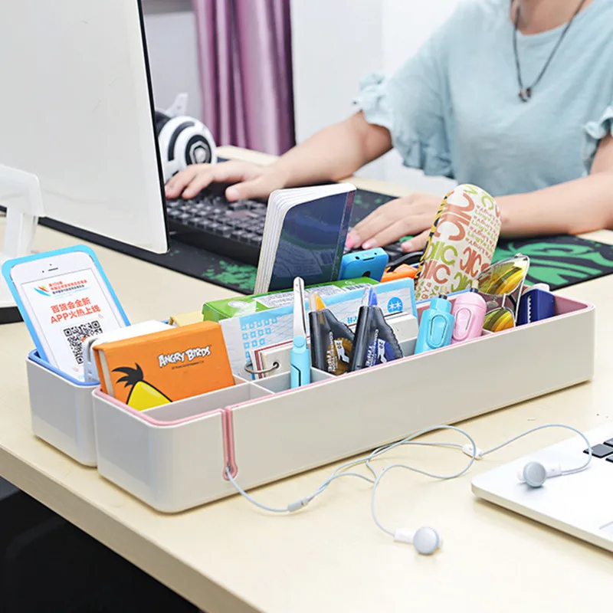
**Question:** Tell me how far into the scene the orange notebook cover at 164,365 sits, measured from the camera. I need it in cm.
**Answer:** About 86.6 centimetres from the camera.

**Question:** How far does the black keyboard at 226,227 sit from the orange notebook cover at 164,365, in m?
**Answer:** Approximately 0.513 metres.

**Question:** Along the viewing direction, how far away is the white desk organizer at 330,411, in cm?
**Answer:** 87.4 centimetres from the camera.

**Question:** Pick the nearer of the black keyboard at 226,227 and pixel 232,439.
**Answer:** Should be pixel 232,439.

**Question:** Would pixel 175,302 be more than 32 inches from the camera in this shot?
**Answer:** yes

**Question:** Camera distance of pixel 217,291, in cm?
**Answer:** Roughly 122.0 centimetres.

